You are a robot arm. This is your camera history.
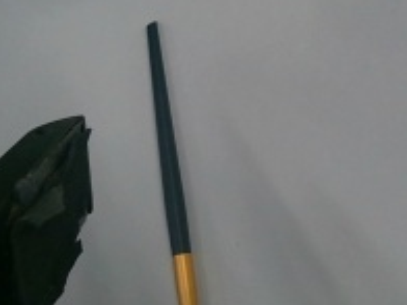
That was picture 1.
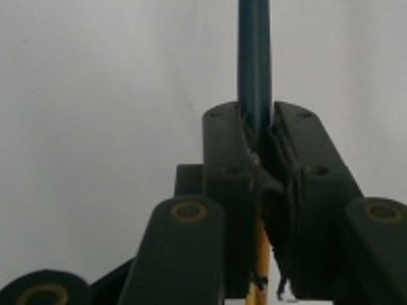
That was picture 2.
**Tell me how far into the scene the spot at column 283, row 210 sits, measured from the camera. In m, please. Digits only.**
0.081

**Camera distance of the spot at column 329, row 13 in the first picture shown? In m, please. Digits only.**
0.205

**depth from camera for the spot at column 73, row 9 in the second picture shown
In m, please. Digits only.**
0.180

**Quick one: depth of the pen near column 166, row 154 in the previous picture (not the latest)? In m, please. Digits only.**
0.193

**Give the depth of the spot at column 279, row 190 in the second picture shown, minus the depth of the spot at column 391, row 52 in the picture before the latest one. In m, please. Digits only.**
-0.113

